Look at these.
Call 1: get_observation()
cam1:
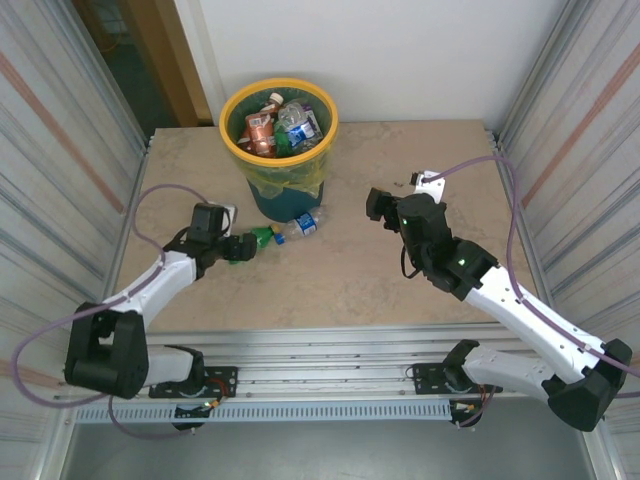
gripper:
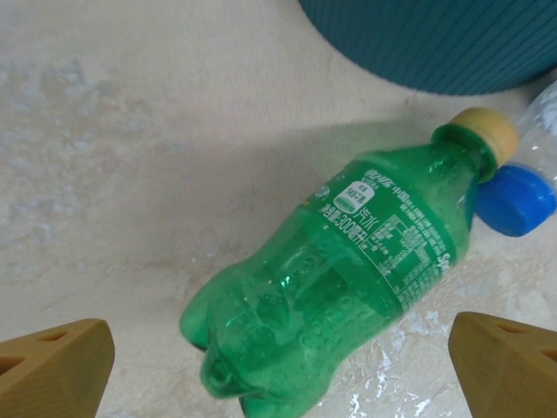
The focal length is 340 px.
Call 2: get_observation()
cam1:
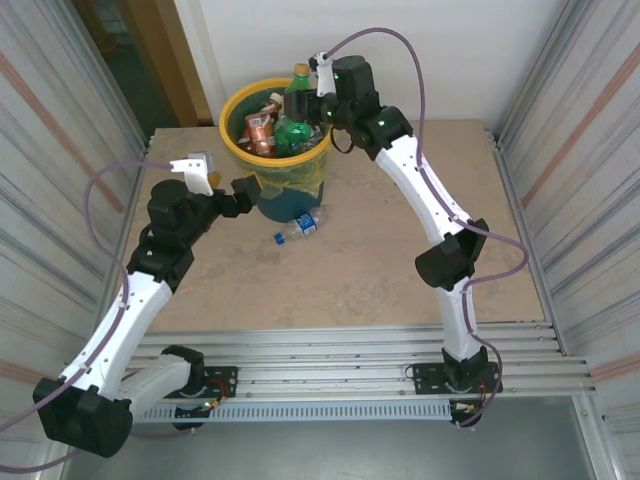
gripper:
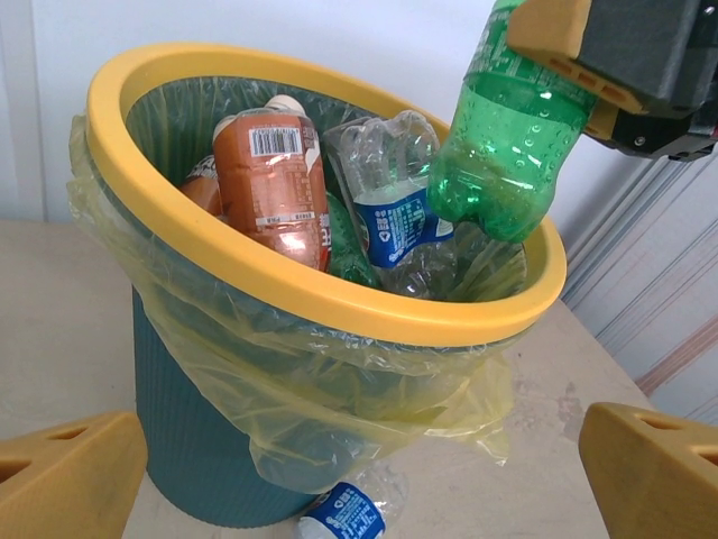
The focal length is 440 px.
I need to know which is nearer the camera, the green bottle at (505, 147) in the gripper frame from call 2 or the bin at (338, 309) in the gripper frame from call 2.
The bin.
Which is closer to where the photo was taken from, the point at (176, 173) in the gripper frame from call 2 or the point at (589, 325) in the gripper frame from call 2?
The point at (176, 173) in the gripper frame from call 2.
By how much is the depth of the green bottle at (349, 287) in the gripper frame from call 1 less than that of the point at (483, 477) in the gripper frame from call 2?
367mm.
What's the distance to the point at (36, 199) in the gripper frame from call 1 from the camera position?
181mm.
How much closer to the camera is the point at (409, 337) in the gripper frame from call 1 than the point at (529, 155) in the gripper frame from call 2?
36mm.
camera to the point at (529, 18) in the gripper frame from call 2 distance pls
175mm.
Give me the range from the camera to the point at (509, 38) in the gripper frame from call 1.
140mm.
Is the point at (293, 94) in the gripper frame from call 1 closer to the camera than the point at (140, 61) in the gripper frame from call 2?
Yes.
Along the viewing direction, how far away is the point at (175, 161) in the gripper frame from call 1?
185mm.
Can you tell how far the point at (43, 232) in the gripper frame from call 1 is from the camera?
177mm.
